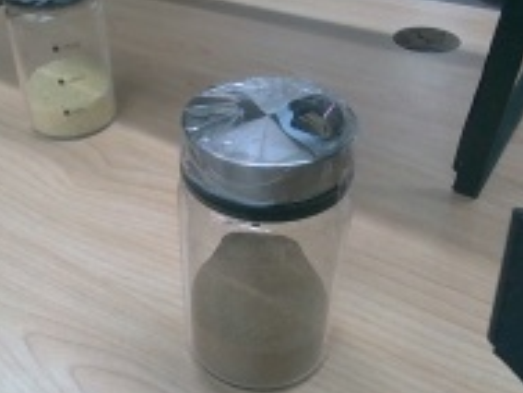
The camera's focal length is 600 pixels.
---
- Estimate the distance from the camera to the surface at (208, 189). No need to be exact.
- 20 cm
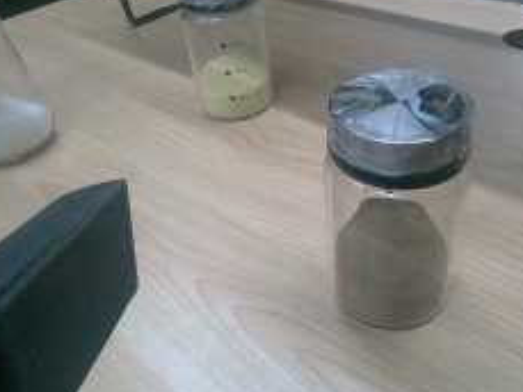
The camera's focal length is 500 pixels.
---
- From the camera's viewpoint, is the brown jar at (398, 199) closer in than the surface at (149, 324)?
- Yes
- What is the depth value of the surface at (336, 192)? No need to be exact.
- 21 cm
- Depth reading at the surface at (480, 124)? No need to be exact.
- 38 cm
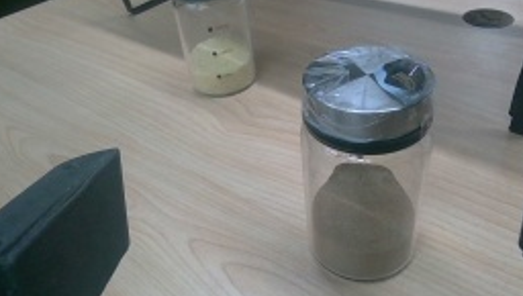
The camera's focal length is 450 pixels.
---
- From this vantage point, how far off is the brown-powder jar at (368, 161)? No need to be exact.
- 20 cm
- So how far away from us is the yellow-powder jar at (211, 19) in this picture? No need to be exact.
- 38 cm
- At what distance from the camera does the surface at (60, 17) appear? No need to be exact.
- 65 cm
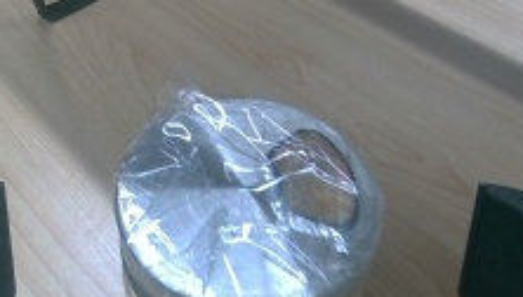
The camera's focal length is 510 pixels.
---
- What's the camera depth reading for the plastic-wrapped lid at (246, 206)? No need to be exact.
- 14 cm
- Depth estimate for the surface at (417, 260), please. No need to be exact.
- 27 cm
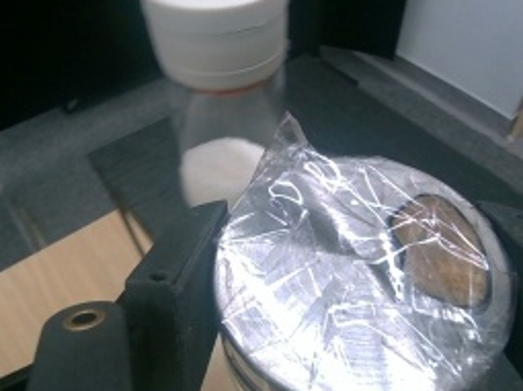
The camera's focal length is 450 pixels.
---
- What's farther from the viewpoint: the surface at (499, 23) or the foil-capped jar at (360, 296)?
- The surface at (499, 23)
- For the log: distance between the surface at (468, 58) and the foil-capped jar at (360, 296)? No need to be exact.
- 176 cm
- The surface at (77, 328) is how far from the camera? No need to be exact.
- 7 cm
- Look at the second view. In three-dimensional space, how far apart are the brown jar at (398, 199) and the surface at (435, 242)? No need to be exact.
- 4 cm
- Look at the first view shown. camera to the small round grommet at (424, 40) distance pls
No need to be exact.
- 55 cm
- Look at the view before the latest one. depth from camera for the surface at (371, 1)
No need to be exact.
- 42 cm
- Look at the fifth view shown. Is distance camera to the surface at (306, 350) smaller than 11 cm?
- Yes
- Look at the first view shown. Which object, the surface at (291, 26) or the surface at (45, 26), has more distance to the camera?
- The surface at (291, 26)
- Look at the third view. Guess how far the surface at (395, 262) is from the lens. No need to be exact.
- 24 cm
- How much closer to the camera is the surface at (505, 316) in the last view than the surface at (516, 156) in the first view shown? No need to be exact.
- 34 cm
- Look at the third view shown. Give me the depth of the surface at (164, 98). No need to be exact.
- 44 cm
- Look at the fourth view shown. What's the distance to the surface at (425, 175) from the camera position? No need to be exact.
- 31 cm
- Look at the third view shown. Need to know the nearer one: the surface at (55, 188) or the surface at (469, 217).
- The surface at (55, 188)
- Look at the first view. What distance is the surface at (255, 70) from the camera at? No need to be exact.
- 50 cm
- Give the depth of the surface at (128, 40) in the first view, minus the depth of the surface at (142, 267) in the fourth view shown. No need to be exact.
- 42 cm
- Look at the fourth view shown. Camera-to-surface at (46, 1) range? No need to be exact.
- 39 cm
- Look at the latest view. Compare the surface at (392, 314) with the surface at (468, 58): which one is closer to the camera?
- The surface at (392, 314)
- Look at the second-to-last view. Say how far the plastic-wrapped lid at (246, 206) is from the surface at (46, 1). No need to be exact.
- 32 cm
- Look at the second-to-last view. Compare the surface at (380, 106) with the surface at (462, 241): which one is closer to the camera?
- The surface at (462, 241)
